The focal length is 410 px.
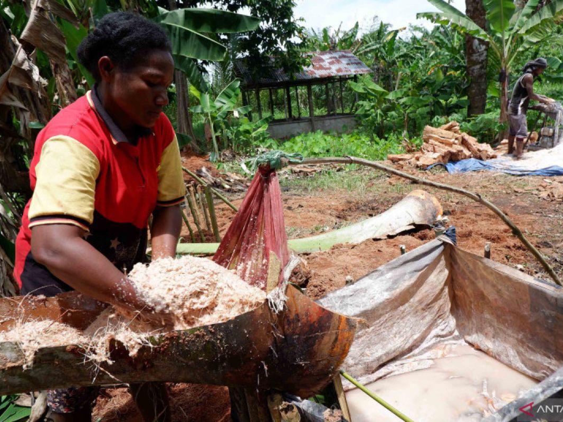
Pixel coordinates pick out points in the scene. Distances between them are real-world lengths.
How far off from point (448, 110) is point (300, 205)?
23.9 ft

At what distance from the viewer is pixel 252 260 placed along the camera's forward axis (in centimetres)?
181

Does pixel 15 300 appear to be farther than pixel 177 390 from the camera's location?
No

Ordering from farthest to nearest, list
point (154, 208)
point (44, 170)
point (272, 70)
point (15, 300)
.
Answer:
point (272, 70)
point (154, 208)
point (15, 300)
point (44, 170)

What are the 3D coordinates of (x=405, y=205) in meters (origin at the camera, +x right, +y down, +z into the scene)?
(1.33, -0.06, 4.40)

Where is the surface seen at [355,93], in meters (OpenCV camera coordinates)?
(3.05, -4.84, 16.92)

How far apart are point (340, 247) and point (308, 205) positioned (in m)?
2.31

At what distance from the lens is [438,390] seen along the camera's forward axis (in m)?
2.30

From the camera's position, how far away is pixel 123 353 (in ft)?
3.95

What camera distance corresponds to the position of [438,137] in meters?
8.62

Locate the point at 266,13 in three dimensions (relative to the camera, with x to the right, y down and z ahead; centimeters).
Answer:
(-43, -580, 1216)

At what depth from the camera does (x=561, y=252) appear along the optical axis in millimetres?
3744

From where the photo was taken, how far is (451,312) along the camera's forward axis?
9.15 ft

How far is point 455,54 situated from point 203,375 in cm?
1207

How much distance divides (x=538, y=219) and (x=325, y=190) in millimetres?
3430

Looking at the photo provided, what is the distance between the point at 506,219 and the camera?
2.28 m

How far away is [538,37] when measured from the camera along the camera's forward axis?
869 cm

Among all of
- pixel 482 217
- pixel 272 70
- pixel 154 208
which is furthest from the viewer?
pixel 272 70

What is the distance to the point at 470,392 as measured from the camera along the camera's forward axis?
88.8 inches

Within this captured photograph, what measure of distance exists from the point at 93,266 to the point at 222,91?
1028cm

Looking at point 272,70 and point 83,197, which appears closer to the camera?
point 83,197

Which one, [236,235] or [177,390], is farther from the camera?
[177,390]

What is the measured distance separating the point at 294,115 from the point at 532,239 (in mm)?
17767
